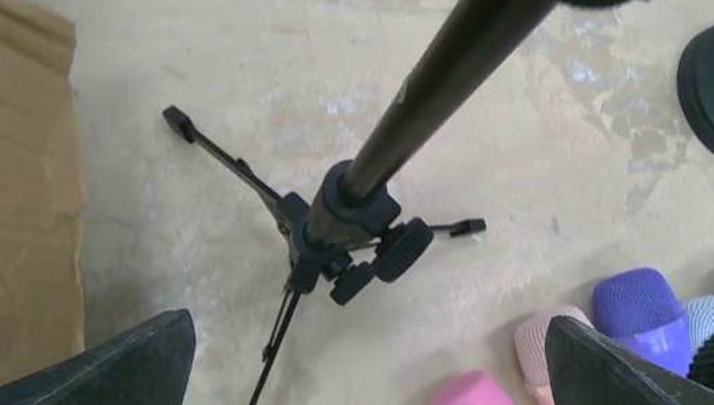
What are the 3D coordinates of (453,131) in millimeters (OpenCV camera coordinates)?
(59, -43, 361)

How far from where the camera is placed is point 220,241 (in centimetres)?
32.1

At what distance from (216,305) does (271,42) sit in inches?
6.09

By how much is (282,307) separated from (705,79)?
31.7 cm

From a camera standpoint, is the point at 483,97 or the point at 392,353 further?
the point at 483,97

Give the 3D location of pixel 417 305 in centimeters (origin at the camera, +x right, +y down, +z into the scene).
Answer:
(3.4, 5.8, 33.0)

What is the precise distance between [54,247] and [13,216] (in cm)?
1.9

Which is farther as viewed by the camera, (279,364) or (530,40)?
(530,40)

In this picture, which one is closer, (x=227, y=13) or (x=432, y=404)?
(x=432, y=404)

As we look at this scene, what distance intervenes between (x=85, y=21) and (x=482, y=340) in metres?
0.282

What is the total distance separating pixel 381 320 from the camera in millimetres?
325

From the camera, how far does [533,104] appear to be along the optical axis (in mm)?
376

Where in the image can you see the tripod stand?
(351, 204)

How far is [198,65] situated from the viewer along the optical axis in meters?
0.343

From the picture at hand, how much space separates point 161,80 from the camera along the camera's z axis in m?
0.338

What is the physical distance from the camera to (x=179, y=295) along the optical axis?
310mm

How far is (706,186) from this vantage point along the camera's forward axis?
15.14 inches

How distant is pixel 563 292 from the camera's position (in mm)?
348
